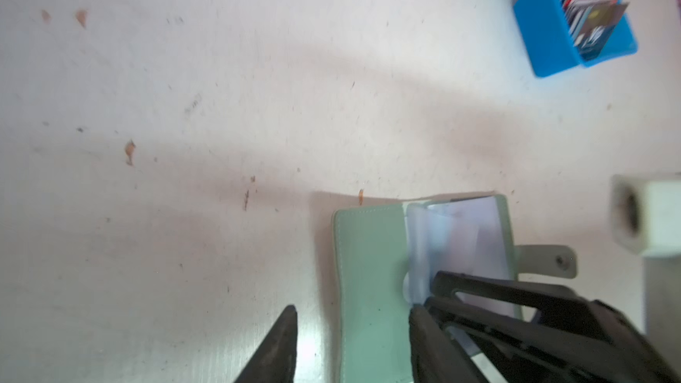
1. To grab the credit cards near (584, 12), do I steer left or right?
right
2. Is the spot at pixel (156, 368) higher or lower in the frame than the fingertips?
lower
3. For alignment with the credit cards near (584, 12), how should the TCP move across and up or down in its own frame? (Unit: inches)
right 8.1 in, then up 4.1 in
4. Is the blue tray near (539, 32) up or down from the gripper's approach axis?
up
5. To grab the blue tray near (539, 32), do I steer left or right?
right
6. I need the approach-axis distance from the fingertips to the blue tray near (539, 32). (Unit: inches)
8.3 in
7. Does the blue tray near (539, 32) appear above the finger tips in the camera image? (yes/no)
yes
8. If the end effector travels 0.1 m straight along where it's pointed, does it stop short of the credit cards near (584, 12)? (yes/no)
yes
